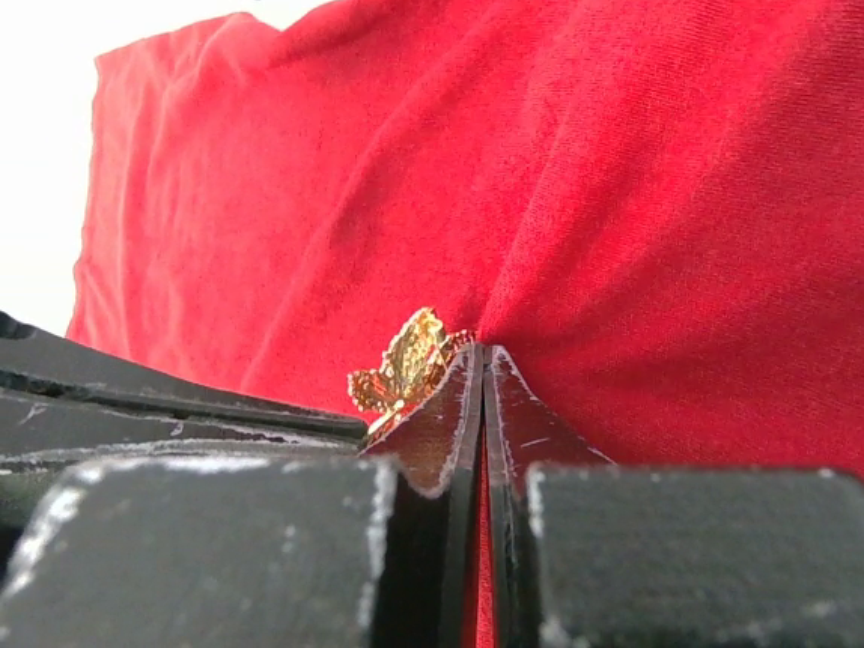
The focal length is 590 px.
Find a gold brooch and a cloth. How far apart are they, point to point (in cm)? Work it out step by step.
Gold brooch: at (416, 361), depth: about 14.1 cm
Cloth: at (657, 158), depth: about 12.2 cm
Offset in the image plane: about 6.9 cm
Depth offset = 14.1 - 12.2 = 1.9 cm
Straight-line distance = sqrt(offset in the image plane^2 + depth offset^2) = sqrt(6.9^2 + 1.9^2) = 7.2 cm
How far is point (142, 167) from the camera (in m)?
0.352
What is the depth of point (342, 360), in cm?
19.9
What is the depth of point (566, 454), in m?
0.080
